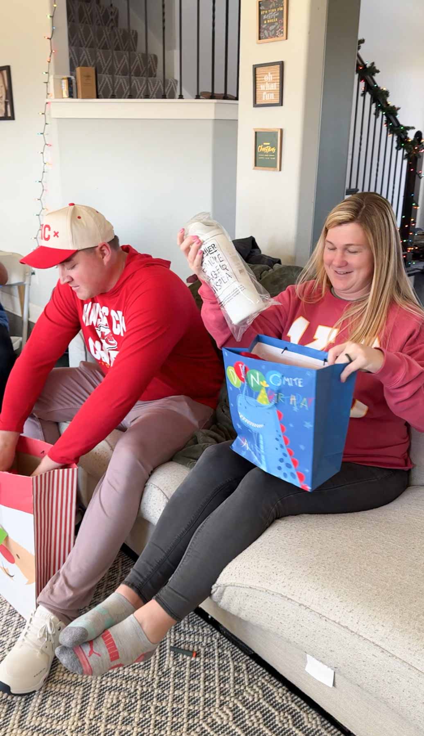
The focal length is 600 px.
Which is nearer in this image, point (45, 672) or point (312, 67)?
point (45, 672)

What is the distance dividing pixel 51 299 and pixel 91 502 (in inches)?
29.4

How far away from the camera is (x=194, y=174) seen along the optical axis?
142 inches

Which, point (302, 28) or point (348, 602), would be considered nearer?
point (348, 602)

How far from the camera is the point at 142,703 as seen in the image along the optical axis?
1.46m

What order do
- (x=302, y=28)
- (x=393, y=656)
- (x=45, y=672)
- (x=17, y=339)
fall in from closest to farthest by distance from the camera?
(x=393, y=656) < (x=45, y=672) < (x=302, y=28) < (x=17, y=339)

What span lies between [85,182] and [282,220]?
6.45 ft

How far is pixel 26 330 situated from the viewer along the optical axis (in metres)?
3.18

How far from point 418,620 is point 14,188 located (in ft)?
15.3

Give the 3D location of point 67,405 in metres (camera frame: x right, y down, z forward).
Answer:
(-0.51, 0.13, 2.11)

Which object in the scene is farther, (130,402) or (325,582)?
(130,402)

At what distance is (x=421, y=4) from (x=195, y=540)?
7302mm

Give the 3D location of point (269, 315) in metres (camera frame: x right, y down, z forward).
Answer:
(0.17, -0.15, 1.75)

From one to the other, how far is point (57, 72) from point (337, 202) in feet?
7.87

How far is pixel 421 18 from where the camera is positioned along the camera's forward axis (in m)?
6.84

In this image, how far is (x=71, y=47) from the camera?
15.4ft

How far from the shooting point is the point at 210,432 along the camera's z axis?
1869mm

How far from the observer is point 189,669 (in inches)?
61.4

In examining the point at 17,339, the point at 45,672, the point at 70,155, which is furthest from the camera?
the point at 70,155

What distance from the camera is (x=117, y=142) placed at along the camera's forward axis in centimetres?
386

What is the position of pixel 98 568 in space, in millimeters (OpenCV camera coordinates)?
(-302, 536, 1596)

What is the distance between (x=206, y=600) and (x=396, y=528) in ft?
1.93

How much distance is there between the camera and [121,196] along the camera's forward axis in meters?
3.98
